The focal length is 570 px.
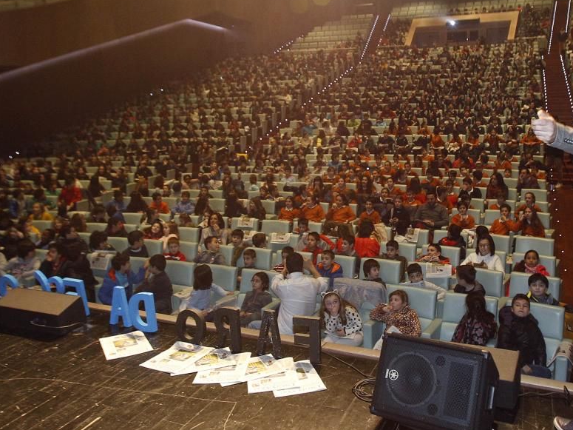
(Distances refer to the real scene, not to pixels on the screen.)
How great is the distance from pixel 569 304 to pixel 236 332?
3.05m

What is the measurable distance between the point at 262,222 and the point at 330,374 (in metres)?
3.90

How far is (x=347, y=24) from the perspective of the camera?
72.3 ft

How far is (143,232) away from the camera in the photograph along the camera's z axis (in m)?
6.67

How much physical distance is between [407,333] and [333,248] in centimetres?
213

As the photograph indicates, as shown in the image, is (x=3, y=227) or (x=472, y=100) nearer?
(x=3, y=227)

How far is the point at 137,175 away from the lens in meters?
9.73

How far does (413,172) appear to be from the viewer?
8.34m

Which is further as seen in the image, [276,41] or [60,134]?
[276,41]

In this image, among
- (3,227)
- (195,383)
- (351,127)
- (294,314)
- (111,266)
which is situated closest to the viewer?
(195,383)

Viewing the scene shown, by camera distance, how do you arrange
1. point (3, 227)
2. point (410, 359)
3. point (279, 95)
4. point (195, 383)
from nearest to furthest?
point (410, 359) < point (195, 383) < point (3, 227) < point (279, 95)

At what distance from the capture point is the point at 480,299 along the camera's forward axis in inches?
145

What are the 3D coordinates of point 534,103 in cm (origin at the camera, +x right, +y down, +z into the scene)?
(480, -215, 1078)

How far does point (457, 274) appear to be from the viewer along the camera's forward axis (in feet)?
14.5

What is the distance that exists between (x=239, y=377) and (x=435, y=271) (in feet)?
8.04

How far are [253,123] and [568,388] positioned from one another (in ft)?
33.1

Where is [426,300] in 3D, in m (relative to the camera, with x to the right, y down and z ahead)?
(1.05, 0.64, 4.21)

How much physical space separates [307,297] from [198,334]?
95cm

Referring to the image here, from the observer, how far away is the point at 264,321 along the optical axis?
315 centimetres

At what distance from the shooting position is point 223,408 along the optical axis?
105 inches

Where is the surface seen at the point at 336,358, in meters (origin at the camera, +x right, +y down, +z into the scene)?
(0.28, 0.80, 3.16)

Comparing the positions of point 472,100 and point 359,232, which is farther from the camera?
point 472,100

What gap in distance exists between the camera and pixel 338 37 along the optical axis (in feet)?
67.8
